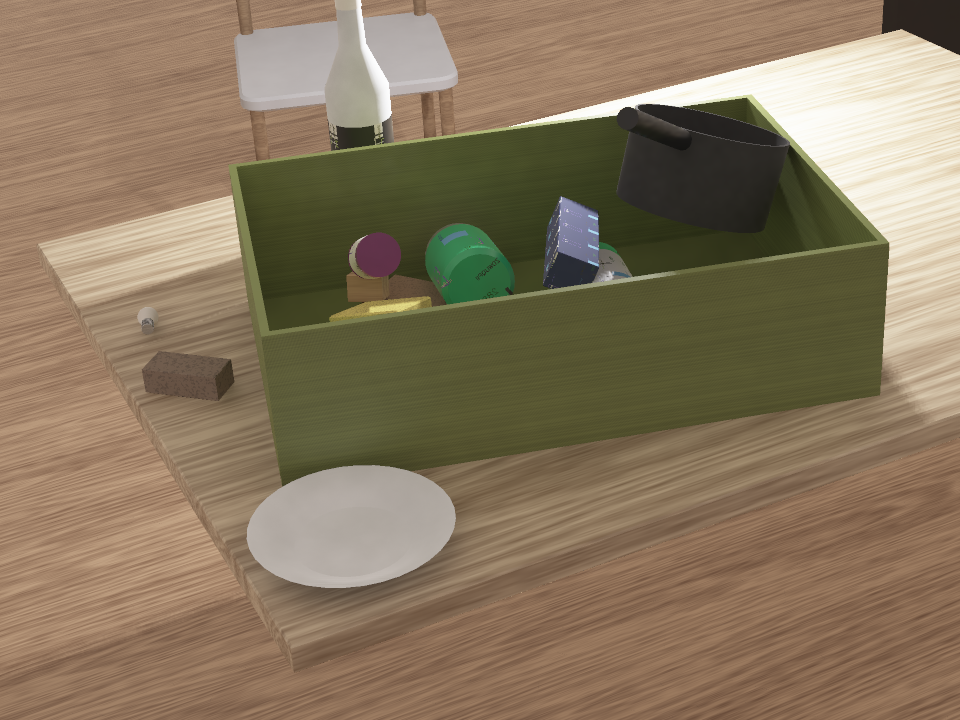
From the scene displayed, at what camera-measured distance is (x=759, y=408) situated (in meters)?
1.733

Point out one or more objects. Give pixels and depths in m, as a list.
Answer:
- plate (351, 526): 1.608 m
- box (571, 245): 1.772 m

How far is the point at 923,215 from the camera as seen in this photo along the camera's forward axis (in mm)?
2096

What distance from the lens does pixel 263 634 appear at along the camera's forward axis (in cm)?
274.7

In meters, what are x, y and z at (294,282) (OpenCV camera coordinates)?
(-0.212, -0.088, 2.002)

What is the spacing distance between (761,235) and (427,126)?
6.648 ft

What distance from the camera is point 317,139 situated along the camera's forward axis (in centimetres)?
445.4

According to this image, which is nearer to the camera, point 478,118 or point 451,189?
point 451,189

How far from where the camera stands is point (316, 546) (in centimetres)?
158.4

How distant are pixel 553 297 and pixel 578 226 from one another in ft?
0.754

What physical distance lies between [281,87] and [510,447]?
6.456 ft

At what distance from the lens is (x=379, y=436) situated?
5.450 ft

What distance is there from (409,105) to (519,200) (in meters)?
2.661

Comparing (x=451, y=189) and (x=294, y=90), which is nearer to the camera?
(x=451, y=189)

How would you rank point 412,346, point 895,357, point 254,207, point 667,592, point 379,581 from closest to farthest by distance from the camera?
point 379,581
point 412,346
point 895,357
point 254,207
point 667,592

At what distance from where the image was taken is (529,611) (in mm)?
2756

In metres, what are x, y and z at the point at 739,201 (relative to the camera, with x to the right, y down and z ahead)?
(0.270, -0.165, 1.824)

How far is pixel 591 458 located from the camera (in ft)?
5.537
